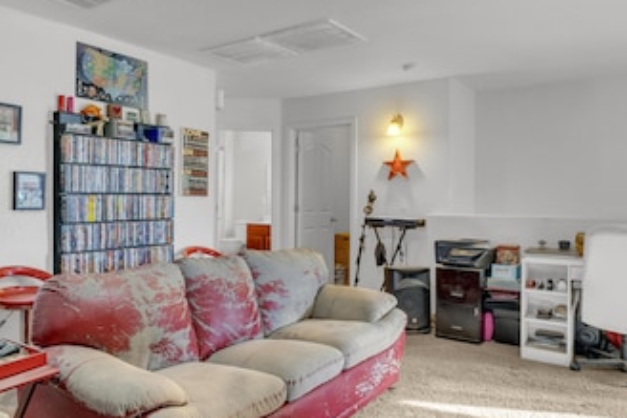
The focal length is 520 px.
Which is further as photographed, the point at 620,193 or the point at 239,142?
the point at 239,142

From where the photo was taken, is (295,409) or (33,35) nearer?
(295,409)

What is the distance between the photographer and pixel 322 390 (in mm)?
2540

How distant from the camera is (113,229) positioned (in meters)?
3.75

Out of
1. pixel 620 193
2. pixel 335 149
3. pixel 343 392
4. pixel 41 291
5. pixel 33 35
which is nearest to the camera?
pixel 41 291

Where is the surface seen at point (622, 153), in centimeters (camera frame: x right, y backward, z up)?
(274, -498, 51)

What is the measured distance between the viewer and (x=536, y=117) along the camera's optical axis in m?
5.34

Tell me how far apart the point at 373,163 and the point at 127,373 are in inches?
166

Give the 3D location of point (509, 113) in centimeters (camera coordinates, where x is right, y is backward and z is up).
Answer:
(195, -547, 98)

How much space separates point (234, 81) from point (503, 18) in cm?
264

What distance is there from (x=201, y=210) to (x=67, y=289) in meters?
2.56

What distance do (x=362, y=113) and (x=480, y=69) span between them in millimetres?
1351

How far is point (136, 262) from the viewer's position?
3.95 metres

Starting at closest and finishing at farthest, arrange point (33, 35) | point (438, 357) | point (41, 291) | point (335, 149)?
point (41, 291), point (33, 35), point (438, 357), point (335, 149)

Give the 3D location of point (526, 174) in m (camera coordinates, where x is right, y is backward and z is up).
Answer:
(2.08, -5.40, 0.35)

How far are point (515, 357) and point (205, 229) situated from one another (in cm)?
277

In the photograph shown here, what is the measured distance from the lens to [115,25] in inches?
135

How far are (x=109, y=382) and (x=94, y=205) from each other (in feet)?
7.09

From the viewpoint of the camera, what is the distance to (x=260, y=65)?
4.58m

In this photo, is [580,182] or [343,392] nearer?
[343,392]

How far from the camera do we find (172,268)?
2.63 m

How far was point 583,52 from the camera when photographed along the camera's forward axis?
4275mm

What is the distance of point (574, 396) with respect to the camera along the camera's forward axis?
11.3 feet
